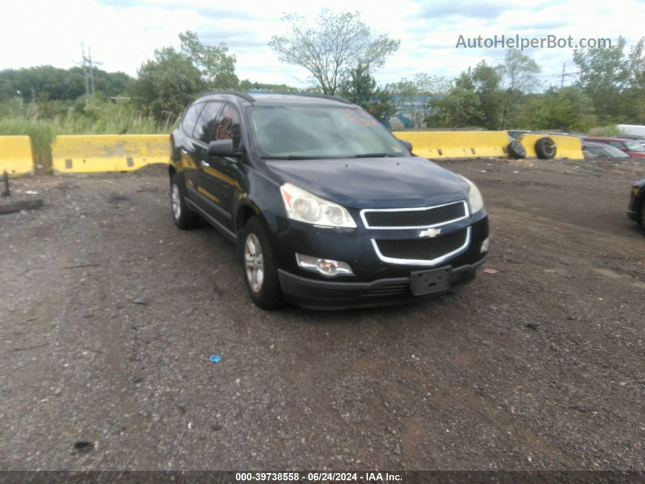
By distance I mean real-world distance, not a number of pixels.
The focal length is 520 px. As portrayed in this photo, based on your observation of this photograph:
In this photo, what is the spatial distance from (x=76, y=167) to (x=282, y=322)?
26.4 ft

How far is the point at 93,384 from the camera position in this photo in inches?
128

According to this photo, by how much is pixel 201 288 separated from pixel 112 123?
35.1ft

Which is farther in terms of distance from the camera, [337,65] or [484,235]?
[337,65]

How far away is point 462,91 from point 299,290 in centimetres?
3917

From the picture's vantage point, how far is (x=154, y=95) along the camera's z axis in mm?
27797

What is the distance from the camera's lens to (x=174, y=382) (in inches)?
129

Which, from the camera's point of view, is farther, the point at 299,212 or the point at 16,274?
the point at 16,274

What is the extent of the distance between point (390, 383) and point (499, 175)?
9.77m

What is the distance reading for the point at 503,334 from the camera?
398cm

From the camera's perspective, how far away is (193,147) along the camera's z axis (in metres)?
6.05

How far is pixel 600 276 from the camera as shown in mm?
5273

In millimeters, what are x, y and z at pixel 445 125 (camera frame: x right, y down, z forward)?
(9410, -8874, 39969)

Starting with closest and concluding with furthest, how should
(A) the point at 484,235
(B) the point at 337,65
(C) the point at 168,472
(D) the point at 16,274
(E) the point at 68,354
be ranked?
1. (C) the point at 168,472
2. (E) the point at 68,354
3. (A) the point at 484,235
4. (D) the point at 16,274
5. (B) the point at 337,65

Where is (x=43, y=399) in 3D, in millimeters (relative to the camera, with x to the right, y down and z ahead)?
(-1646, 930, 3088)

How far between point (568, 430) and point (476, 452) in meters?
0.59

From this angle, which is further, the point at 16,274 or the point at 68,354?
the point at 16,274

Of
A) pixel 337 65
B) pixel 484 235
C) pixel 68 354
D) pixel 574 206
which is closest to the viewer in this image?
pixel 68 354

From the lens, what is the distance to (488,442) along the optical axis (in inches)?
109

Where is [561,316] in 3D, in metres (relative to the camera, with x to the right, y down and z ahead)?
(1.96, 0.61, 4.29)

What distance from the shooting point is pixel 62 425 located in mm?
2861

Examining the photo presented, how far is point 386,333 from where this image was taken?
3.96 meters

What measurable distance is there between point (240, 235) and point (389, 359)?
1.78m
